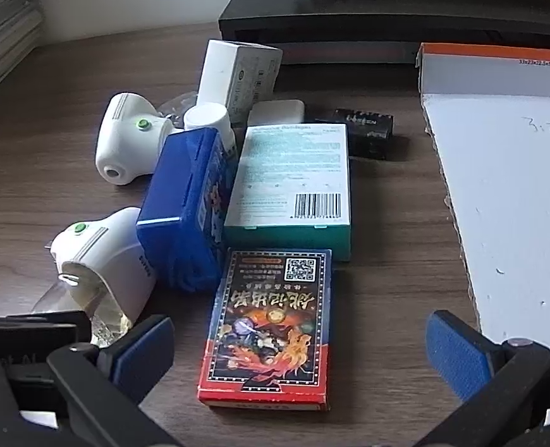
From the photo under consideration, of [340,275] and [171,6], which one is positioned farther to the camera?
[171,6]

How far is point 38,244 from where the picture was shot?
12.03 inches

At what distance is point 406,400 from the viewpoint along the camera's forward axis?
0.202m

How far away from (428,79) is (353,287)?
219 mm

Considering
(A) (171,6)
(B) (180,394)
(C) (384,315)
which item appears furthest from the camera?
(A) (171,6)

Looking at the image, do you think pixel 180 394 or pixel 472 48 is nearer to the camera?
pixel 180 394

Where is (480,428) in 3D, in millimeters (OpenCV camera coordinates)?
(30, 31, 61)

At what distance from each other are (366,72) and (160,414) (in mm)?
352

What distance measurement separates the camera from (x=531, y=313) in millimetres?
224

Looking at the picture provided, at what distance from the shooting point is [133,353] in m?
0.102

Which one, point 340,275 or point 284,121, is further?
point 284,121

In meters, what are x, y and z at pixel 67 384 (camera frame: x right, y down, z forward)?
(-0.037, 0.029, 0.075)

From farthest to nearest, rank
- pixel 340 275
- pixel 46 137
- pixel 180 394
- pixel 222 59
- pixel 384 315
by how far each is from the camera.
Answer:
1. pixel 46 137
2. pixel 222 59
3. pixel 340 275
4. pixel 384 315
5. pixel 180 394

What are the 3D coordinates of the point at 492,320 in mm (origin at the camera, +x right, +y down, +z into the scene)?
(113, 51, 225)

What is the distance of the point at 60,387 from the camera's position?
0.077m

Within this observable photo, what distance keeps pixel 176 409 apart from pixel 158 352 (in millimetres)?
112

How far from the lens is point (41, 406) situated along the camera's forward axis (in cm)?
8.3

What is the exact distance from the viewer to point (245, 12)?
0.375 m

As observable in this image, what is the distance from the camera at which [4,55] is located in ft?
1.742

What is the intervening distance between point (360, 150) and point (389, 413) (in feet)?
0.631

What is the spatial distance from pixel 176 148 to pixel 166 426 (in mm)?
152

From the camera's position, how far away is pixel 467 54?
0.356m

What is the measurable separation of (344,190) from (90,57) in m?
0.432
